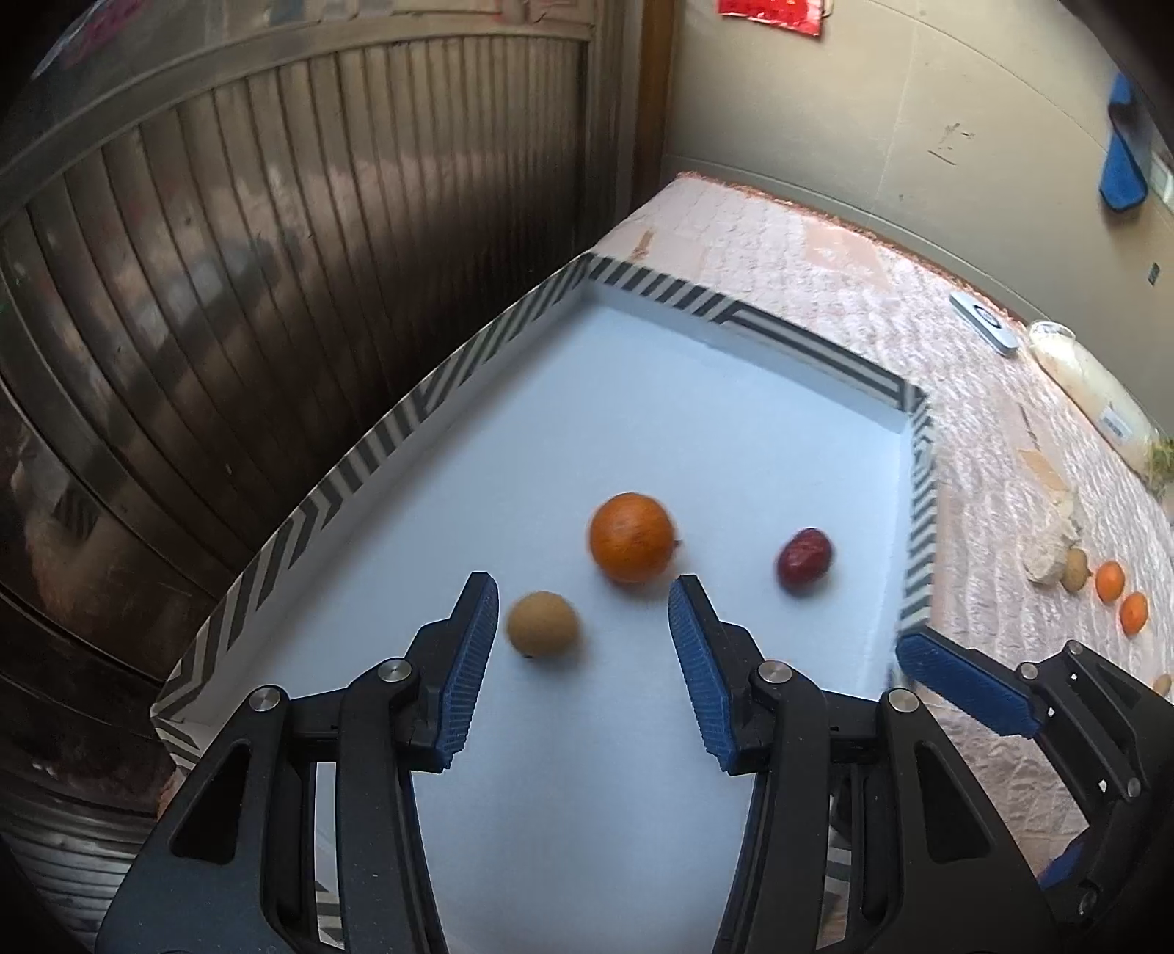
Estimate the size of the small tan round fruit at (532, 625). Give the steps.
Actual size ≈ 2.3 cm
Edge pixels: (507, 632), (576, 614)
Apparent size = √((576 - 507)² + (632 - 614)²) = 71 px
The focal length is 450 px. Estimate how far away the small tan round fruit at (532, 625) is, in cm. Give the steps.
Distance from the camera = focal length · actual size / apparent size = 450 · 2.3 / 71 = 14.6 cm
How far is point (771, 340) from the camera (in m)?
0.233
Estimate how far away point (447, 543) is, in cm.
17.7
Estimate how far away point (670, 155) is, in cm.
62.4
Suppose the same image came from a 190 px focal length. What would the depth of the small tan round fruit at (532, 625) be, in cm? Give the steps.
Distance from the camera = focal length · actual size / apparent size = 190 · 2.3 / 71 = 6.2 cm
